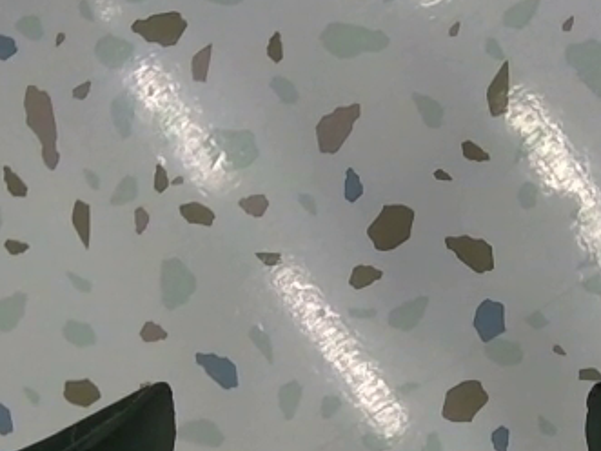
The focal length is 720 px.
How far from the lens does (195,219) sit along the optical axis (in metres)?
0.280

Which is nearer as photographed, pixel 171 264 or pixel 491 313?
pixel 491 313

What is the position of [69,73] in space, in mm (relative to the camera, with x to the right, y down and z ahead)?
(-85, -56, 288)

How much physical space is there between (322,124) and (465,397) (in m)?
0.114

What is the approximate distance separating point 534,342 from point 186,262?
13.6cm

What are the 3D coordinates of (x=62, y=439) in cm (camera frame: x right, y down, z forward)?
(-3.7, 3.3, 11.3)

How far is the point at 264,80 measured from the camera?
0.270m

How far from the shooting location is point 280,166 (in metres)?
0.271

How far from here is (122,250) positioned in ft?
0.947

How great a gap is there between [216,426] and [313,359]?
0.163ft

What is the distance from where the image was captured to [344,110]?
26.3 cm

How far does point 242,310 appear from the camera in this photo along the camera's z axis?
27.9 cm

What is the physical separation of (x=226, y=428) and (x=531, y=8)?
193 mm

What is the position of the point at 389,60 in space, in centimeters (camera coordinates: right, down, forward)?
(3.2, -5.7, 25.8)

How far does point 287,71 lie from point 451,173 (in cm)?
6.9

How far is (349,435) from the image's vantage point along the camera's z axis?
272 mm

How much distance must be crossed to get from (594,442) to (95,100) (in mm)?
222

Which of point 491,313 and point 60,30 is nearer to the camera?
point 491,313

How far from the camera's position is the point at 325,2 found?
10.31 inches

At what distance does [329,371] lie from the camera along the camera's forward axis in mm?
272

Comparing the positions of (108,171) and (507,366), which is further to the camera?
(108,171)
